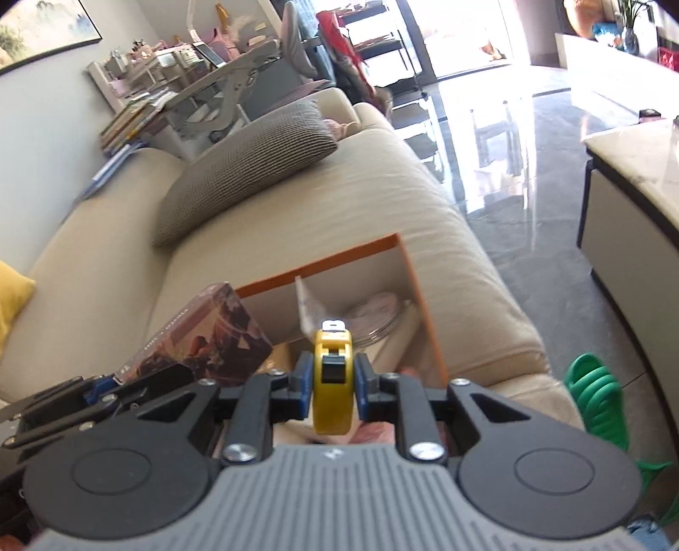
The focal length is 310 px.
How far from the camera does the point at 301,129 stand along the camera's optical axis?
2.082 ft

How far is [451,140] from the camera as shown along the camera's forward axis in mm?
1393

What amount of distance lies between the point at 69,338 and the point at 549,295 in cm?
110.6

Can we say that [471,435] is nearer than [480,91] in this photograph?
Yes

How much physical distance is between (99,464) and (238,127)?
211.3 centimetres

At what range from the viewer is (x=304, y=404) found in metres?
0.09

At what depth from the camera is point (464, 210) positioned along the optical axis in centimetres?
104.5

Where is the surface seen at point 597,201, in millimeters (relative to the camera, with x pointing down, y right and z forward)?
(-179, 550, 477)

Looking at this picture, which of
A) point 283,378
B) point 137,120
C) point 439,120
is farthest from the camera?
point 439,120

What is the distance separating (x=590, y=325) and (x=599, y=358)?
3.71 inches

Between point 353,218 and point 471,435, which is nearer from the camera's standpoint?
point 471,435

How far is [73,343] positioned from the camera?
0.45 metres

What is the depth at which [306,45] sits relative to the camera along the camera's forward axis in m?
1.07

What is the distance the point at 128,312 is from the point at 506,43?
3.09 m

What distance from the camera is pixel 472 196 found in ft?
3.53

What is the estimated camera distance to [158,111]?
868 mm

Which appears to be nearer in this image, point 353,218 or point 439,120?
point 353,218

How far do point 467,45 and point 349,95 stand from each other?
2140 mm

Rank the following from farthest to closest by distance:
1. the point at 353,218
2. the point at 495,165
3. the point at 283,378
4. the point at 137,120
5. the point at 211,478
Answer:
the point at 495,165, the point at 137,120, the point at 353,218, the point at 283,378, the point at 211,478

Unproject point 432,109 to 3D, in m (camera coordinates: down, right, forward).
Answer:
(-1.103, 0.614, 1.699)

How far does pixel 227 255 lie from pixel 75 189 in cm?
73.0

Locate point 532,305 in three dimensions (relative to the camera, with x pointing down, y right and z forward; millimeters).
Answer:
(49, 516, 711)

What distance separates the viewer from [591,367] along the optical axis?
508 millimetres
